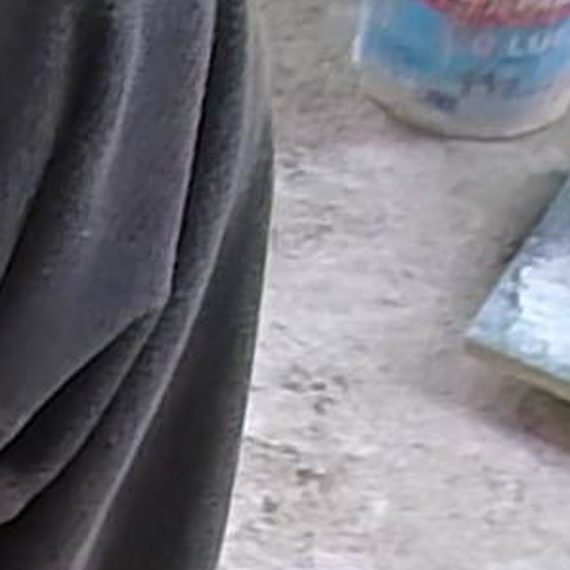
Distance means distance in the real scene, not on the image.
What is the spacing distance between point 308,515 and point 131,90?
555mm

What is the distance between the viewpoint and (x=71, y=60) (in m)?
0.215

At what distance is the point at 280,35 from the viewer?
3.766ft

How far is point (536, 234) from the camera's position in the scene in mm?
926

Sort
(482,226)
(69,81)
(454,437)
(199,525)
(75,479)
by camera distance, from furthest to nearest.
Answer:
(482,226) → (454,437) → (199,525) → (75,479) → (69,81)

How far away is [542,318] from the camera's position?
851mm

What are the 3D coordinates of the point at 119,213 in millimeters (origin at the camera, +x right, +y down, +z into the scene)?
(-30, -13, 231)

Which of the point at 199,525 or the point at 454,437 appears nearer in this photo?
the point at 199,525

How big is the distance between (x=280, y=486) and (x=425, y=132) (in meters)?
0.374

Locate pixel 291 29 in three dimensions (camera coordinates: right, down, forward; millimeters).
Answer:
(5, -224, 1155)

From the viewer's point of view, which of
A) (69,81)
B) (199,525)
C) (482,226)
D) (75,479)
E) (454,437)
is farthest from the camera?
(482,226)

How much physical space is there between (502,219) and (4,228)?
0.768 m

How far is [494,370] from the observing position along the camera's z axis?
83.9 cm

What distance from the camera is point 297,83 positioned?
1.092 meters

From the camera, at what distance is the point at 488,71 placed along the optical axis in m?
0.990

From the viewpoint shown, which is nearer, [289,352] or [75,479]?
[75,479]

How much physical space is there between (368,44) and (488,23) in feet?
0.398

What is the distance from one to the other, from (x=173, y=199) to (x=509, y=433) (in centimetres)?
61.2

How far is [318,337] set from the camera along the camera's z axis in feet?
2.837

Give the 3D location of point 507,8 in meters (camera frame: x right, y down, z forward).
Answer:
(0.160, -0.199, 0.964)

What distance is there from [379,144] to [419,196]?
67 millimetres

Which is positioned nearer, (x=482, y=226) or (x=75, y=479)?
(x=75, y=479)

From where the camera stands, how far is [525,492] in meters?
0.783
